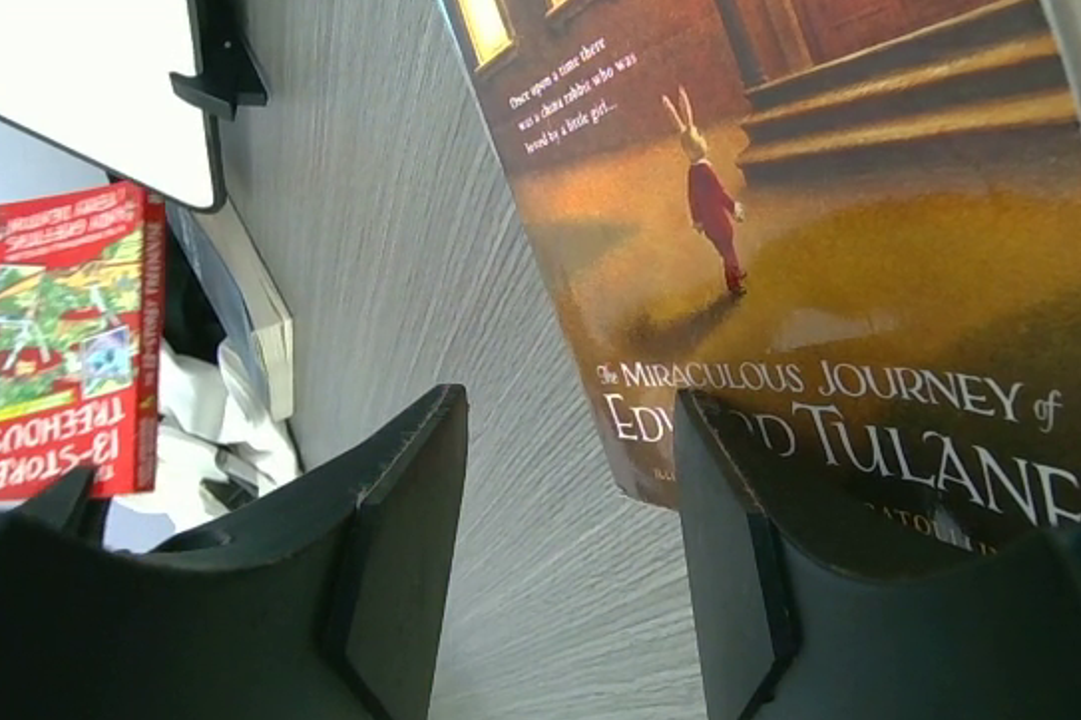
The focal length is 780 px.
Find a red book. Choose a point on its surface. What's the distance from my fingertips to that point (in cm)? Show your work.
Where the fingertips would meet: at (567, 399), depth ≈ 14.9 cm
Red book: at (58, 396), depth ≈ 47.5 cm
Ahead = object depth − fingertip depth = 47.5 − 14.9 = 32.6 cm
Right of the fingertips ≈ -32.0 cm
Down from the fingertips ≈ 3.8 cm
Total distance = √(ahead² + right² + down²) = √(32.6² + (-32.0)² + 3.8²) = 45.8 cm
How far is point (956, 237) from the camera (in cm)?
8.9
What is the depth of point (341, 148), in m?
0.31
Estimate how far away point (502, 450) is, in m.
0.28
